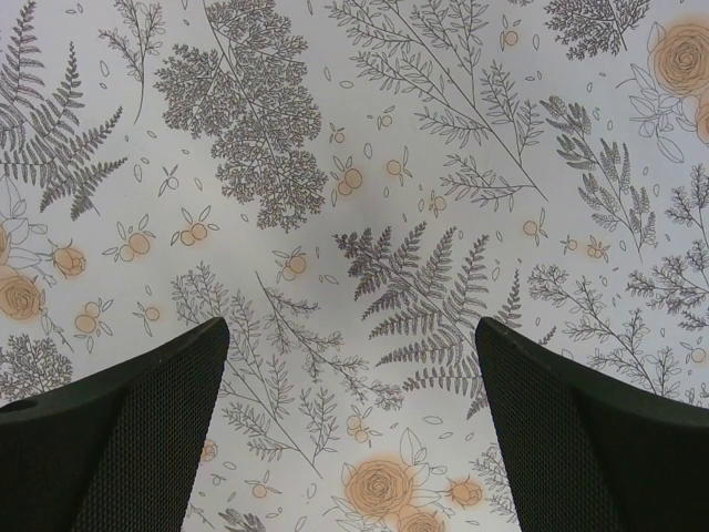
> Please identify which of the spot at pixel (24,512) and the spot at pixel (304,145) is nearest the camera.
spot at pixel (24,512)
> hey which is further back, the spot at pixel (596,101) or the spot at pixel (67,443)
spot at pixel (596,101)
> the depth at the spot at pixel (70,356) (mm)?
265
> Guess how far the spot at pixel (237,429) is from the lens. Report lengths in mm.
272
> How far from the camera would you say the spot at pixel (91,479) is (mm)?
73
